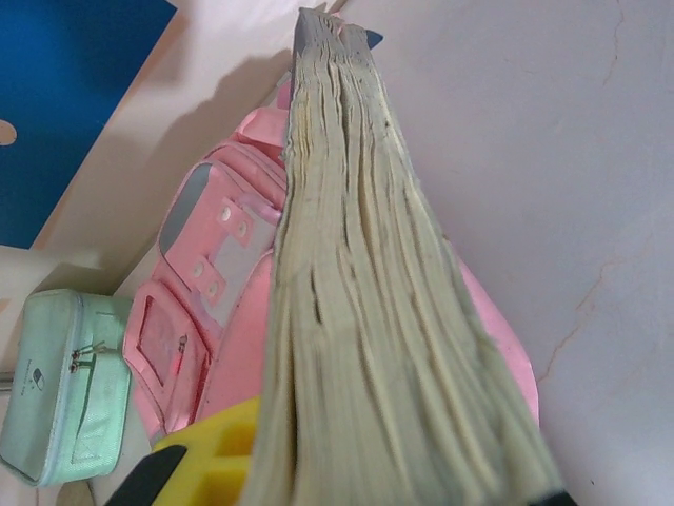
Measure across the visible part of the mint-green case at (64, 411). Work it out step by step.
Actual size ≈ 23.7 cm
Opposite edges: (53, 483), (83, 295)
Size in pixels = sqrt((83 - 53)^2 + (483 - 295)^2) = 190 px
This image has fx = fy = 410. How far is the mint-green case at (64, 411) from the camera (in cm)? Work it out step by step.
Distance = focal length * actual size / size in pixels = 410 * 23.7 / 190 = 51.1 cm
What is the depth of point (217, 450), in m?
0.062
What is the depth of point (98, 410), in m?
0.545
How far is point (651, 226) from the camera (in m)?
0.240
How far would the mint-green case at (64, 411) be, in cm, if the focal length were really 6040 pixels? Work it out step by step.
Distance = focal length * actual size / size in pixels = 6040 * 23.7 / 190 = 753.4 cm
